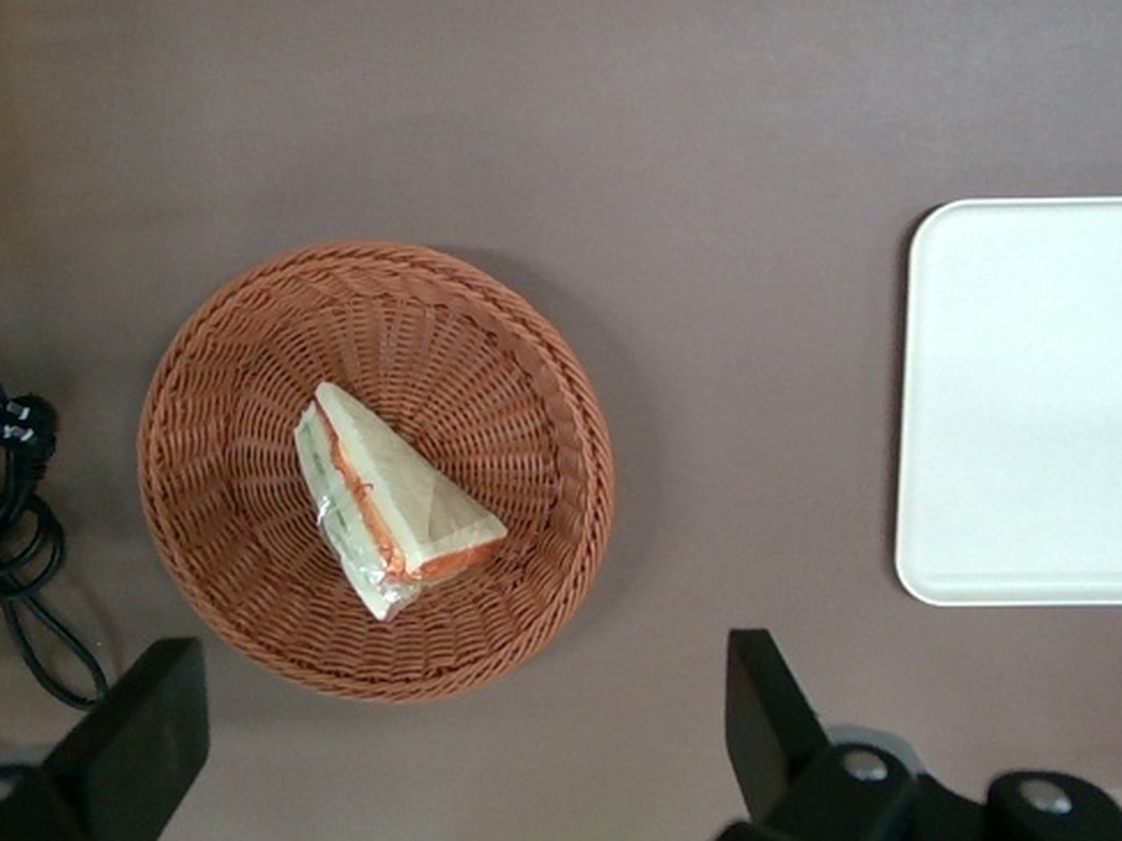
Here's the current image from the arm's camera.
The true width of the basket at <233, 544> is 0.290m.
